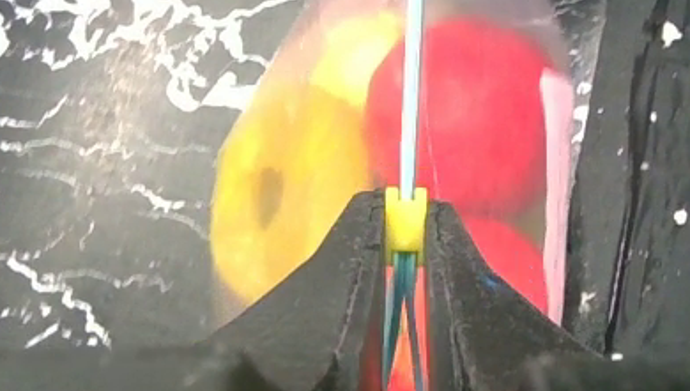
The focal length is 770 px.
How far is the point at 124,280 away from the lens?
395 millimetres

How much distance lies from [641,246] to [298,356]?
13.05 inches

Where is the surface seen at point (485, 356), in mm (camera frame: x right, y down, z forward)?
(14, 15, 74)

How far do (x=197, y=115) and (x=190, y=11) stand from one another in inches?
2.30

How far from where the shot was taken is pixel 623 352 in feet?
1.200

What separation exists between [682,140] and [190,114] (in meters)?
0.254

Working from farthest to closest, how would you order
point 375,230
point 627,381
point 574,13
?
point 574,13
point 375,230
point 627,381

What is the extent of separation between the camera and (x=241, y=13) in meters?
0.409

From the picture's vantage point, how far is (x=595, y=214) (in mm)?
376

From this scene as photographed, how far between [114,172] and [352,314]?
1.105 ft

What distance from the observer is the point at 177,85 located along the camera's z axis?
407mm

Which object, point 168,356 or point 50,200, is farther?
point 50,200

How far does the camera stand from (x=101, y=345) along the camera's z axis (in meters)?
0.391

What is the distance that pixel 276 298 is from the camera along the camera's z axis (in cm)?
9.4

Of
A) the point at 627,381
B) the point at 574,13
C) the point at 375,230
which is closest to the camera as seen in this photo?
the point at 627,381

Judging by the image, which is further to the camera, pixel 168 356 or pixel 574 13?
pixel 574 13

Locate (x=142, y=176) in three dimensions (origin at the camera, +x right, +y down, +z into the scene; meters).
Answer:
(-0.102, -0.011, 0.402)

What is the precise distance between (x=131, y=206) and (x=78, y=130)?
5.1 centimetres

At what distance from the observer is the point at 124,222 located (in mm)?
399

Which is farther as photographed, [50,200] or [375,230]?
[50,200]

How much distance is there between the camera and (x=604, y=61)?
38.5 centimetres

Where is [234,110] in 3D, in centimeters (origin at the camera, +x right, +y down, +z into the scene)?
(-5.6, -4.5, 40.1)

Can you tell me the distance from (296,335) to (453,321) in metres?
0.018
